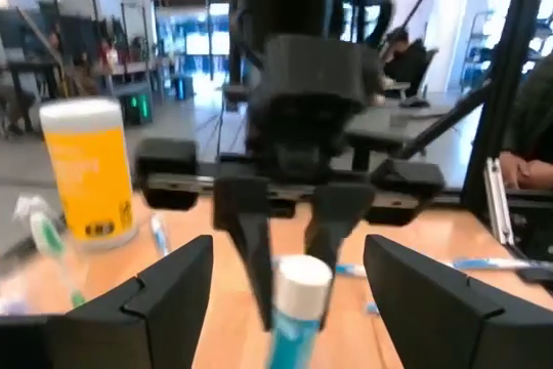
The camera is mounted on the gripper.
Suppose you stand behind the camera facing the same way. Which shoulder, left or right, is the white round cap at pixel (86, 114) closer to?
left
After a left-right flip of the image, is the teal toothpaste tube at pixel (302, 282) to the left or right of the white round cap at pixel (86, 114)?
left
